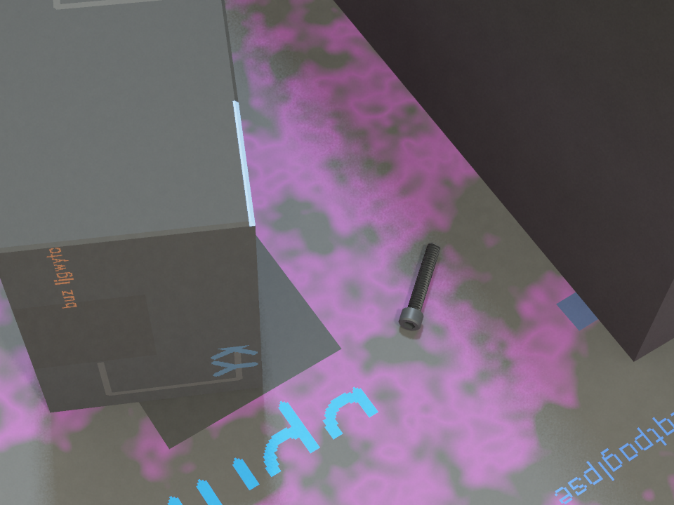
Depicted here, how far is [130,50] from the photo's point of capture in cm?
30.3

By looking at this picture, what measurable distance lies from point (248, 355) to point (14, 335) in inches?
2.72

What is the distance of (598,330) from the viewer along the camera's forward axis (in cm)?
35.8

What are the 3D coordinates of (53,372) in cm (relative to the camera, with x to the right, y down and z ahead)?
(-7.0, 3.0, 32.1)

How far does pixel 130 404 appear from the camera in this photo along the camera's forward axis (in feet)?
1.122

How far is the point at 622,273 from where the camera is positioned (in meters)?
0.336

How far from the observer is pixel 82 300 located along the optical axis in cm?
29.4

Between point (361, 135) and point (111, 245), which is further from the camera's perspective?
point (361, 135)

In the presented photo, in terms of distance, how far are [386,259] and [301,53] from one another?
0.080m

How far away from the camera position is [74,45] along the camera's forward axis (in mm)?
303

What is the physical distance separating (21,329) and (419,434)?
0.106m

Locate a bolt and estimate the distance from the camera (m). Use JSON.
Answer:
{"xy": [420, 290], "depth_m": 0.357}

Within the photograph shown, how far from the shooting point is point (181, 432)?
0.338 metres

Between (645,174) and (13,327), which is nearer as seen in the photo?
(645,174)

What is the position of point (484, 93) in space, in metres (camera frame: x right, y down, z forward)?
(0.041, -0.044, 0.358)

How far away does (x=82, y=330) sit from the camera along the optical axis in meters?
0.305

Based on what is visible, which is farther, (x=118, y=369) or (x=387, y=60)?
(x=387, y=60)

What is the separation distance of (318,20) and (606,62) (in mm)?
138
